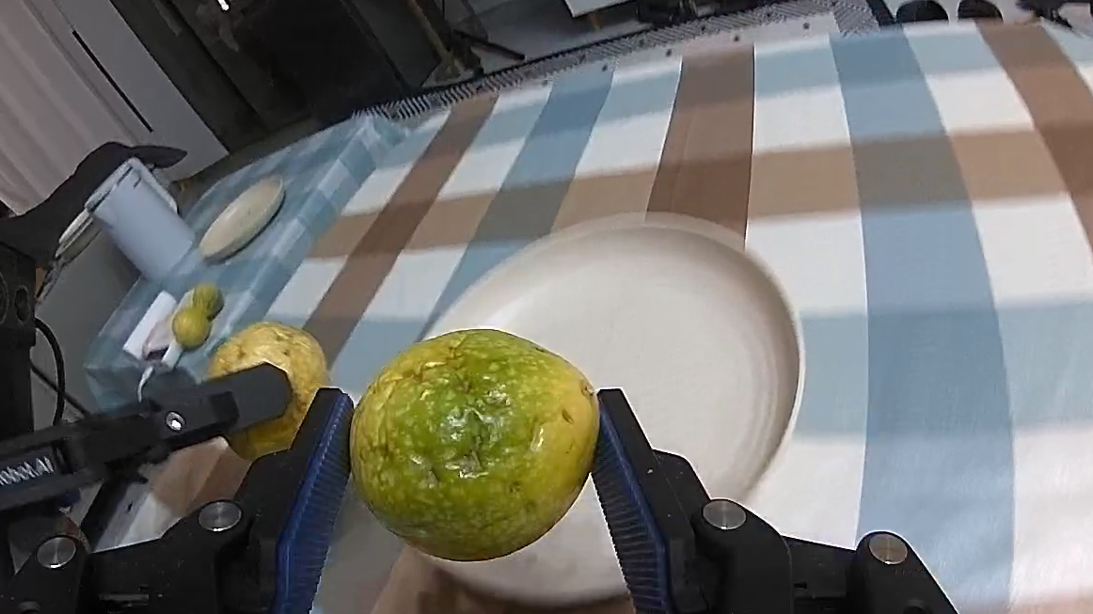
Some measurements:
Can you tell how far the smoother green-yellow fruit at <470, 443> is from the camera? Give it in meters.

0.094 m

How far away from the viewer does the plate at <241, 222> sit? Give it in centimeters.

95.0 cm

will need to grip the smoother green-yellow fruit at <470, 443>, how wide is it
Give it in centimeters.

4.4 cm

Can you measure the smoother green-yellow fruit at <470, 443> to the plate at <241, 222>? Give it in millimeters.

949 mm

